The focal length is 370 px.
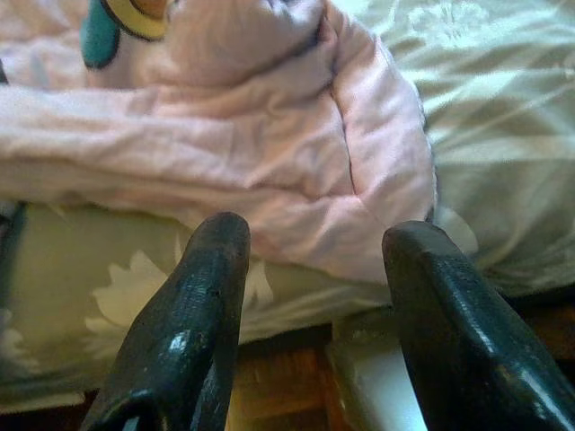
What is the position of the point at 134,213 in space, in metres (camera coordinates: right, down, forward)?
(-0.087, -0.002, 0.207)

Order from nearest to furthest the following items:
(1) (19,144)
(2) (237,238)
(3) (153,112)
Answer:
(2) (237,238) < (1) (19,144) < (3) (153,112)

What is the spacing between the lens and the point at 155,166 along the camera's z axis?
0.579 feet

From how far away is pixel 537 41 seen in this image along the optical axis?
22.9 centimetres

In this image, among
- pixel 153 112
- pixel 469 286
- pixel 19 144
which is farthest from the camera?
pixel 153 112

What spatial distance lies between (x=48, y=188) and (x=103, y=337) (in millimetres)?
109

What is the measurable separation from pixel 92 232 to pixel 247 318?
0.364ft

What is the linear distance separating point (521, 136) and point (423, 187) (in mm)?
74

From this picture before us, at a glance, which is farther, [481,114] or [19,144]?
[481,114]

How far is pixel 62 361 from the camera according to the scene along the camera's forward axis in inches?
9.69

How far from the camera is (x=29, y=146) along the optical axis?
16.6 cm

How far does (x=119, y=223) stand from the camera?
0.21m

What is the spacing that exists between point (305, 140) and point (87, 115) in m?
0.11

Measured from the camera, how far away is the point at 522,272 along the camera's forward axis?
9.65 inches

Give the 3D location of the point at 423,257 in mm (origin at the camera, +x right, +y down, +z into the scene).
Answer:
(29, 9, 76)

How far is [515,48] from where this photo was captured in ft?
0.75

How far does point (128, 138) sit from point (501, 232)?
21.8cm

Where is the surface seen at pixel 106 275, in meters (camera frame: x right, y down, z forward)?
(-0.109, 0.036, 0.219)

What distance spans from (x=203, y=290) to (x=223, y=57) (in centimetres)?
15.8

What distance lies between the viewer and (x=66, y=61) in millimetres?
209

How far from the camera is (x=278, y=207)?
0.626 ft

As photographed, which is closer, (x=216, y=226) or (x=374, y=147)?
(x=216, y=226)

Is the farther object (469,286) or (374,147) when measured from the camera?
(374,147)
